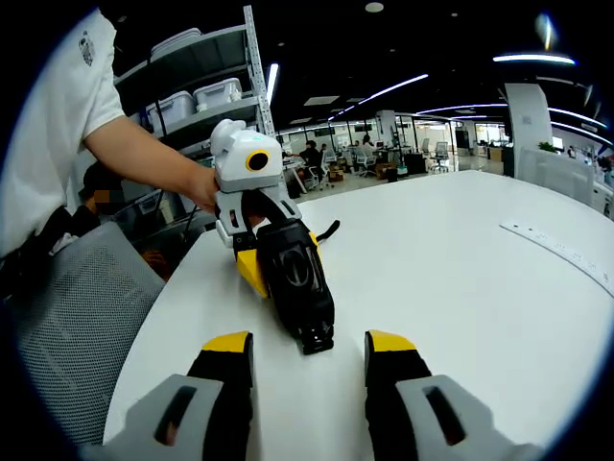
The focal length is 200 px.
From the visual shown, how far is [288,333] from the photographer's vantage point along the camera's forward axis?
0.161 m

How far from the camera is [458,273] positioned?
175mm

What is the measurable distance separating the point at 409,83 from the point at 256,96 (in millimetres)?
4612

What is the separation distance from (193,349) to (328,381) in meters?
0.133

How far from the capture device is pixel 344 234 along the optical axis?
326mm

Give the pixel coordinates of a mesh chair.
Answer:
(67, 318)

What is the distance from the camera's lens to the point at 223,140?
0.632 feet

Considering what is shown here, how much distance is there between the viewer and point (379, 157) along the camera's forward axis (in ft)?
14.859

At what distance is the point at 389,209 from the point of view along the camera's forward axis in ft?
1.296

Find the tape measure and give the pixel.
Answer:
[298, 274]

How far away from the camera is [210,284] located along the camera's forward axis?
262 mm

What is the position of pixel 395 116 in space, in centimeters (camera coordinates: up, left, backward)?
(344.6, -243.7, -469.8)

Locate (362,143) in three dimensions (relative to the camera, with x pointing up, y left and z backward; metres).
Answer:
(2.512, -1.385, -4.924)

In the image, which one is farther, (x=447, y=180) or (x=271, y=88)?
(x=271, y=88)

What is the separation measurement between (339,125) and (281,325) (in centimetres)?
598.5

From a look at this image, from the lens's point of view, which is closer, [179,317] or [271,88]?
[179,317]

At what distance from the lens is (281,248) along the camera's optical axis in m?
0.145

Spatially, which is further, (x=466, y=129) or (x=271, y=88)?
(x=466, y=129)

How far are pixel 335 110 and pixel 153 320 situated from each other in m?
6.056
